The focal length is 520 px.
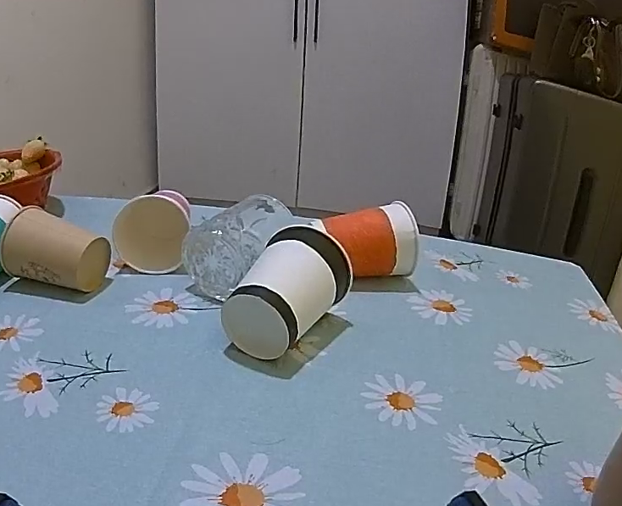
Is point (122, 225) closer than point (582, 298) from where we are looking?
Yes

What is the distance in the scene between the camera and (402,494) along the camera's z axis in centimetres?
26.0

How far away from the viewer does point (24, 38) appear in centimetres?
100.2

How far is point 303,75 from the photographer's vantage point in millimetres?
1617

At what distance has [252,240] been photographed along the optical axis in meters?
0.428

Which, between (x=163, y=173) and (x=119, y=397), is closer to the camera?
(x=119, y=397)

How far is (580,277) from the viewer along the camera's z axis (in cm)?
57.3

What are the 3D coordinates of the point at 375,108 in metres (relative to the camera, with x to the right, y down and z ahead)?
(0.215, -0.469, 1.629)

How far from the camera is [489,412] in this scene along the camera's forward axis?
331 millimetres

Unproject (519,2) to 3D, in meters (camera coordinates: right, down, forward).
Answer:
(0.565, -0.683, 1.198)

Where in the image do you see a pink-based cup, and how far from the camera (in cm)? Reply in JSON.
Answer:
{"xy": [150, 232], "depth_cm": 46.2}

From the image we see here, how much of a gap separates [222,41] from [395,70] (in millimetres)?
553

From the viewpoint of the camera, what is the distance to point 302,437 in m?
0.294

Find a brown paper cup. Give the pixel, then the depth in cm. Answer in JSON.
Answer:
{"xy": [55, 252], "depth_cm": 40.7}

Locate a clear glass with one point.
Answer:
(230, 247)

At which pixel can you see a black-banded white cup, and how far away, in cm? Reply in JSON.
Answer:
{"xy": [288, 287], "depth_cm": 35.2}

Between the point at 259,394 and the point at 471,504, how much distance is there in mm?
244

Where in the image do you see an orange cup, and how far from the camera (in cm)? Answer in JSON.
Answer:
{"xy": [369, 241], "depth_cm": 46.4}

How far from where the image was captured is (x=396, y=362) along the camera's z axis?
376 millimetres

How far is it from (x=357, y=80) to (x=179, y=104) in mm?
595

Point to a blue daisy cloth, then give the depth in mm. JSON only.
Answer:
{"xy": [237, 404], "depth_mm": 315}

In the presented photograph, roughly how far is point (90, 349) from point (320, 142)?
1.429 meters
